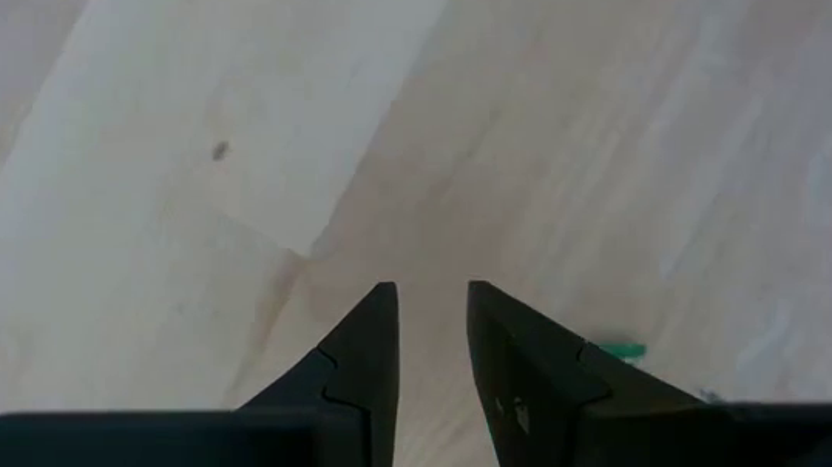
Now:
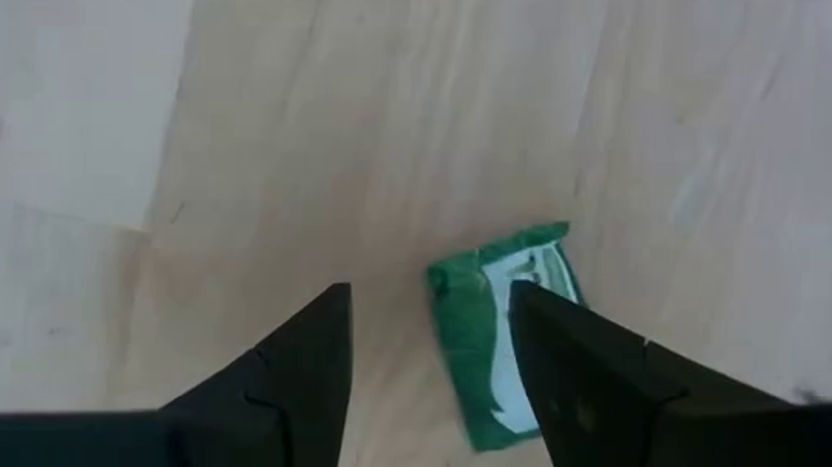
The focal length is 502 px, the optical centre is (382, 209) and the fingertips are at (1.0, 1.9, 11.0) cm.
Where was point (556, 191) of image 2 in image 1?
[641, 315]
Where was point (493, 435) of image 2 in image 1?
out of view
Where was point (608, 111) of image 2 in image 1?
[701, 264]
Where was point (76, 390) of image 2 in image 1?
[216, 365]
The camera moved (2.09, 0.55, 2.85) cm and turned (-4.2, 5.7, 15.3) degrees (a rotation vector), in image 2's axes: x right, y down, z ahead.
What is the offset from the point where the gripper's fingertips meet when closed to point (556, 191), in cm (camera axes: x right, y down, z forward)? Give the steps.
Match in image 1: (641, 315)
Lens distortion: small
With the camera's turn undone = (641, 315) rotated by (4.2, -5.7, -15.3) degrees = (592, 212)
Parallax in x = 592 − 556 = 36 px
Pixels from centre = 592 − 382 = 210 px
Depth = (focal length × move right − pixels from centre × move ahead) / parallax = (502 × 2.09 − 210 × 2.85) / 36 = (1049.18 − 598.5) / 36 = 450.68 / 36 = 12.5 cm
Right of the camera = (x − centre x) × depth / focal length = (556 − 382) × 12.5 / 502 = 4.3 cm
Down from the camera = (y − centre y) × depth / focal length = (191 − 209) × 12.5 / 502 = -0.4 cm
Offset = (right, down, depth) − fingertips = (4.3, -0.4, 12.5) − (1.0, 1.9, 11.0) = (3.3, -2.3, 1.5) cm
Between the fingers? no
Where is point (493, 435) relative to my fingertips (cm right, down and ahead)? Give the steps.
Match in image 1: out of view, so can't triangulate
Depth by eye ≈ 11.2 cm
Right of the camera = (x − centre x) × depth / focal length = (493 − 382) × 11.2 / 502 = 2.5 cm
Down from the camera = (y − centre y) × depth / focal length = (435 − 209) × 11.2 / 502 = 5.0 cm
Offset = (right, down, depth) − fingertips = (2.5, 5.0, 11.2) − (1.0, 1.9, 11.0) = (1.5, 3.1, 0.2) cm
Between the fingers? no
